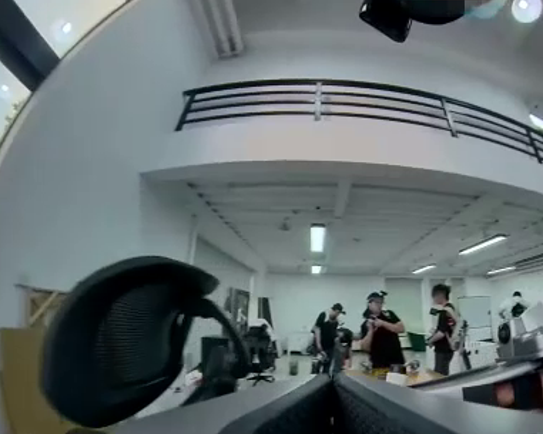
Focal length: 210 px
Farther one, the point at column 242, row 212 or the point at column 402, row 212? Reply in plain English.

Comparing the point at column 242, row 212 with the point at column 402, row 212, the object at greater depth is the point at column 242, row 212.

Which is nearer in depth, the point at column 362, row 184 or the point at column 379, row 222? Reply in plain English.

Of the point at column 379, row 222 and the point at column 362, row 184, the one nearer the lens is the point at column 362, row 184.

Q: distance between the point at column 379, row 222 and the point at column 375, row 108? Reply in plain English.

The distance separating the point at column 379, row 222 and the point at column 375, row 108 is roughly 5.2 ft.

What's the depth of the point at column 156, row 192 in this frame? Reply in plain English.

The distance from the camera to the point at column 156, row 192 is 7.6 ft.

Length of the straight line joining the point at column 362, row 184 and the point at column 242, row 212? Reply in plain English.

distance from the point at column 362, row 184 to the point at column 242, row 212 is roughly 6.3 ft

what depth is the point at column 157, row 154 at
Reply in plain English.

The range from the camera to the point at column 157, row 154 is 7.4 ft.

